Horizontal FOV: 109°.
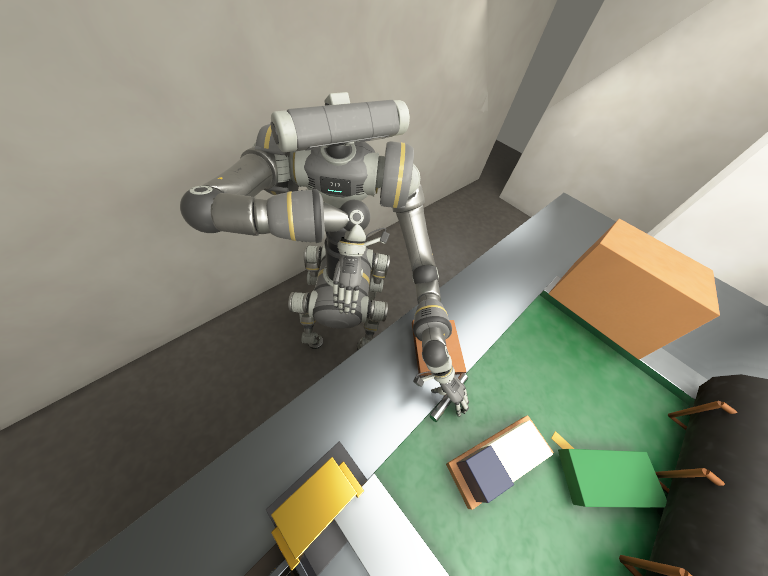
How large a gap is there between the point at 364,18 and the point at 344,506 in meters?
1.78

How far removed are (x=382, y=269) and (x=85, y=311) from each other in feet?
4.53

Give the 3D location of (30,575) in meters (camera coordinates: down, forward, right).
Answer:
(1.110, 1.059, -1.365)

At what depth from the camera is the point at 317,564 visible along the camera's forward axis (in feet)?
2.02

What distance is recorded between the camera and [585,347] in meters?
1.06

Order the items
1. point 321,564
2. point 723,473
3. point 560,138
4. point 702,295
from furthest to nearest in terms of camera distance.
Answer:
point 560,138, point 702,295, point 723,473, point 321,564

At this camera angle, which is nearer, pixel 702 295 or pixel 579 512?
pixel 579 512

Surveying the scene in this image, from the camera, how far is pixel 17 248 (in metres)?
0.94

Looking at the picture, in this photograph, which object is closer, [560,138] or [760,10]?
[760,10]

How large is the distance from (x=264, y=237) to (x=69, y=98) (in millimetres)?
889

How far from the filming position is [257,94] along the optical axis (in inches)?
44.23

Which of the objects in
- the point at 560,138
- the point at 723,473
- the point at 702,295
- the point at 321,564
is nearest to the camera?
the point at 321,564

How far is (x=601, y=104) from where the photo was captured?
2.07m

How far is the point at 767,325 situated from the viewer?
1.26 metres

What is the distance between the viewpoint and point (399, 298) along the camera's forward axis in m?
2.05

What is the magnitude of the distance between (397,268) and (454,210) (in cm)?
103.9

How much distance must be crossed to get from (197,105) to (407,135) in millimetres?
1283

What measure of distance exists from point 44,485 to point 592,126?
3.94 meters

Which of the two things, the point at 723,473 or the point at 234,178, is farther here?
the point at 723,473

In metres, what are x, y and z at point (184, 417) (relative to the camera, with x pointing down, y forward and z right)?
(0.676, 1.432, -1.041)

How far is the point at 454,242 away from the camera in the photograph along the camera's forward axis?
8.207 ft

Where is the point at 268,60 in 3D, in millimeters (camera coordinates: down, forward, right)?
(-890, 1073, -452)

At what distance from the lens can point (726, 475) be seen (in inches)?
26.89
